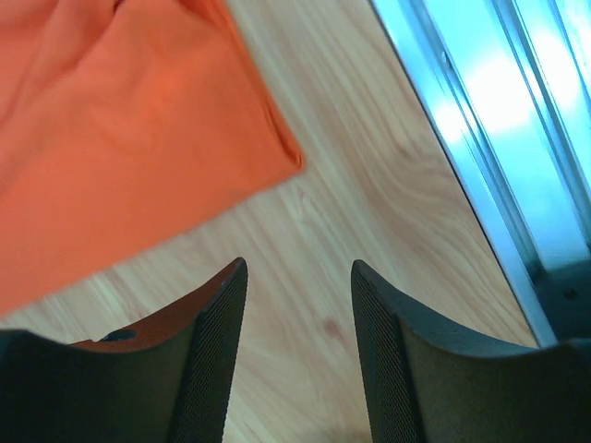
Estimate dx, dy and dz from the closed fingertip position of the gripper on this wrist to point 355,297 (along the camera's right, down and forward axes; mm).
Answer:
(23, 9, -4)

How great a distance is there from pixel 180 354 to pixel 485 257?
183mm

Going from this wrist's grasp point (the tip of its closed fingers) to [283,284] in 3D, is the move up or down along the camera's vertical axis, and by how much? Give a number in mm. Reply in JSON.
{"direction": "down", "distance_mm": 21}

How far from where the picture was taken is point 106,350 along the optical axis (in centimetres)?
6.1

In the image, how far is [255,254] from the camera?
242 millimetres

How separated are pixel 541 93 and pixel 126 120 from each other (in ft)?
0.74

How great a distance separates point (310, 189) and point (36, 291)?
0.28 meters

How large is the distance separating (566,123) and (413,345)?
15.0cm

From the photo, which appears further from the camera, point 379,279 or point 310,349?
point 310,349

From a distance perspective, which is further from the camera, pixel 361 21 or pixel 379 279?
pixel 361 21

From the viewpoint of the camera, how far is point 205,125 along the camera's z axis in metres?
0.21

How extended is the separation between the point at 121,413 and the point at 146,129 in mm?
203

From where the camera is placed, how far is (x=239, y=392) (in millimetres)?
308

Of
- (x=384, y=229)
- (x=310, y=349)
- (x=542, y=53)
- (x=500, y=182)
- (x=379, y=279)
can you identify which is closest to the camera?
(x=379, y=279)

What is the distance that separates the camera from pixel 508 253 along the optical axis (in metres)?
0.20

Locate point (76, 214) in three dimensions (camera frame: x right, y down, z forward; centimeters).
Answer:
(-17.1, -0.7, 27.1)

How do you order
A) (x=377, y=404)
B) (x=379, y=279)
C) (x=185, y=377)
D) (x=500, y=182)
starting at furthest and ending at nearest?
(x=500, y=182) > (x=379, y=279) > (x=377, y=404) > (x=185, y=377)

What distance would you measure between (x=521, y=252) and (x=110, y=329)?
0.33 meters

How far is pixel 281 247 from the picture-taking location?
234 mm

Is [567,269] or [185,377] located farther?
[567,269]

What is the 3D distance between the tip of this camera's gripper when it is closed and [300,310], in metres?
0.11

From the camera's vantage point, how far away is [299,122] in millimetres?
197

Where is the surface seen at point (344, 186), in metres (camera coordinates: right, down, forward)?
(0.025, -0.021, 0.205)

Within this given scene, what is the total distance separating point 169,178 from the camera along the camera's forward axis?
234 mm

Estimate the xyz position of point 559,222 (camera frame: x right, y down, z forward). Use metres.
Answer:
(0.131, -0.001, 0.181)

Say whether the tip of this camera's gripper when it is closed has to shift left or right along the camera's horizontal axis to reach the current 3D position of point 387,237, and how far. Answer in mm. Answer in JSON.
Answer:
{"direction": "right", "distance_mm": 51}

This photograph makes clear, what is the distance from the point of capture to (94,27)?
0.20 metres
